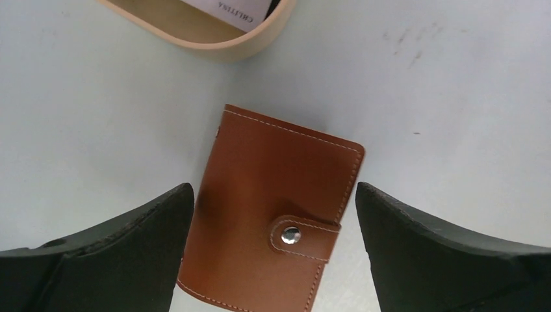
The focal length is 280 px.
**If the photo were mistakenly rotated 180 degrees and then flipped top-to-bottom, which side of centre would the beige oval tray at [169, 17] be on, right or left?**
right

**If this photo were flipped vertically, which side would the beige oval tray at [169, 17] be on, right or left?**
left

